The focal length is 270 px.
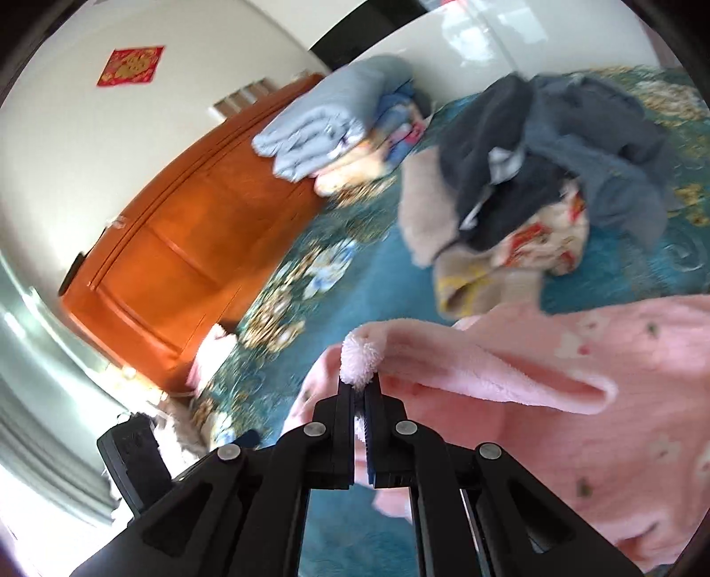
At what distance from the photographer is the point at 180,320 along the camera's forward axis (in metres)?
0.782

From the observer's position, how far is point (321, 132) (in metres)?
0.778

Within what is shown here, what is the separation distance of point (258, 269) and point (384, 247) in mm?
588

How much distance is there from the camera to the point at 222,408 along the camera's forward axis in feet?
1.863

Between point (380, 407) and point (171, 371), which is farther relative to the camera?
point (171, 371)

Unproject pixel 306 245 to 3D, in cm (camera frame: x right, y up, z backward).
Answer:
(-16.2, 20.6, -90.2)

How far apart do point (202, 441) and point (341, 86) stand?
110.8cm

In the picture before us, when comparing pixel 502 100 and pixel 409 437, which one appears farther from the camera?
pixel 502 100

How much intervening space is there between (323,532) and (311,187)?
3.920ft

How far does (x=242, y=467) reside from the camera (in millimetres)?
63

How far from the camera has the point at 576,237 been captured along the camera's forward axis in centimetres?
23.1

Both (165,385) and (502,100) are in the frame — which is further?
(165,385)

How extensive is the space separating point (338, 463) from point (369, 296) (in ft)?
1.385

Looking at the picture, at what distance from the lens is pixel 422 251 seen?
416 mm

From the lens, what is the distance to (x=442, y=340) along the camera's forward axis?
5.14 inches

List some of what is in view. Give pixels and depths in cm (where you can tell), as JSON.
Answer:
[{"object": "pink garment", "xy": [621, 444]}, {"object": "white pompom", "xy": [360, 357], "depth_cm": 11.1}]

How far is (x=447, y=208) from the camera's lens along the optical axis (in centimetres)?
41.2

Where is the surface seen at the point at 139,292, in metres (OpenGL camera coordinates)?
(-0.686, 0.043, -0.673)
